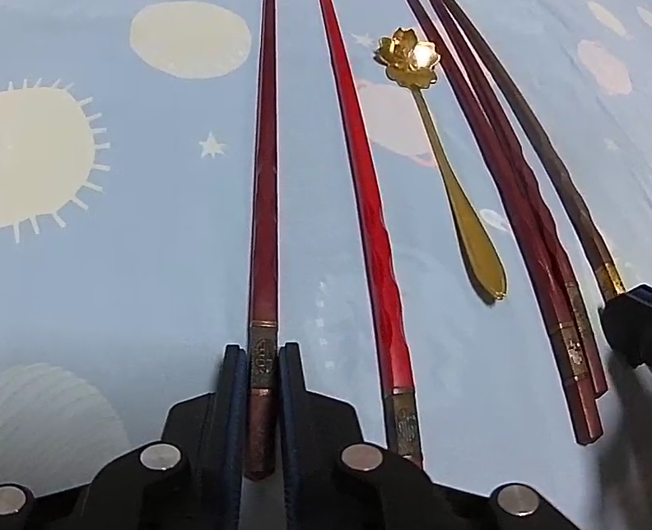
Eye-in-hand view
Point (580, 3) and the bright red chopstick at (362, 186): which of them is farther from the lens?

point (580, 3)

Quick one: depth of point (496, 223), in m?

0.172 meters

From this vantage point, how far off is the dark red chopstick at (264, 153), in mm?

161 millimeters

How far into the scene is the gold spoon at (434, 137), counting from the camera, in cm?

18.4 centimeters

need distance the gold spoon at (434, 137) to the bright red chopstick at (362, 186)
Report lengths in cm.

4.3 centimeters

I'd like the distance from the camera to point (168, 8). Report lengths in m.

0.186 meters

